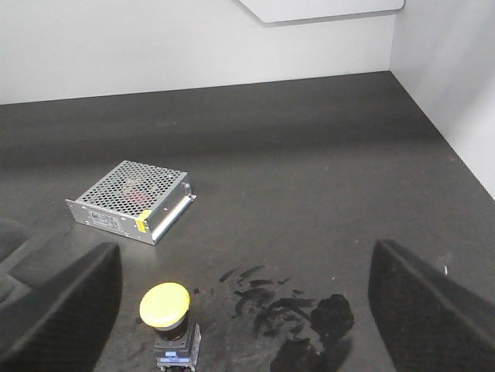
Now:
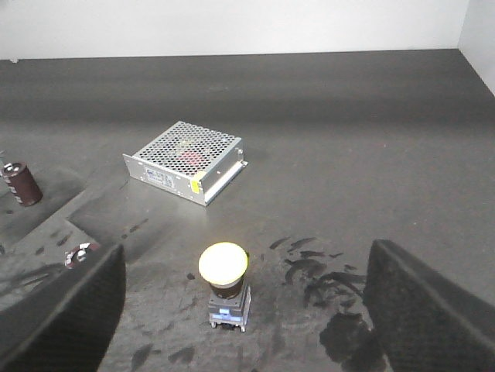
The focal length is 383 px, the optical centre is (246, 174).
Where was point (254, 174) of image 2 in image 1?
[202, 207]
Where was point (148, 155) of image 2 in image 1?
[92, 198]
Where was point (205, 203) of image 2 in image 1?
[153, 242]
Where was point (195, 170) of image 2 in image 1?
[140, 209]
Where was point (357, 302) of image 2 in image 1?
[306, 327]
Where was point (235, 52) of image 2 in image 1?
[182, 87]
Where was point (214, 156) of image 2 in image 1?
[160, 193]
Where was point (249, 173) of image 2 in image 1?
[197, 206]
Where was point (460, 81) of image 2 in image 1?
[393, 101]
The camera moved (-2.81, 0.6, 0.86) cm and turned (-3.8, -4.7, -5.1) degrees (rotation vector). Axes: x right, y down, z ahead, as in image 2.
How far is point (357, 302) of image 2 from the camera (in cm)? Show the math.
Match in image 1: (306, 327)
Lens distortion: small
Without the rotation = (306, 327) rotated by (3.8, 4.7, 5.1) degrees = (324, 306)
Shift in x = 324 - 357 = -33 px
Pixels from centre = 324 - 246 = 78 px
Depth = (focal length · move right - pixels from centre · move ahead) / shift = (383 · (-2.81) - 78 · 0.86) / (-33) = (-1076.23 - 67.08) / (-33) = -1143.31 / (-33) = 34.6 cm
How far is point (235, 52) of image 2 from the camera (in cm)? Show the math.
Match in image 1: (182, 87)
Lens distortion: small
Without the rotation = (182, 87) rotated by (3.8, 4.7, 5.1) degrees = (222, 57)
Shift in x = 222 - 235 = -13 px
Pixels from centre = 222 - 246 = -24 px
Depth = (focal length · move right - pixels from centre · move ahead) / shift = (383 · (-2.81) - (-24) · 0.86) / (-13) = (-1076.23 - (-20.64)) / (-13) = -1055.59 / (-13) = 81.2 cm
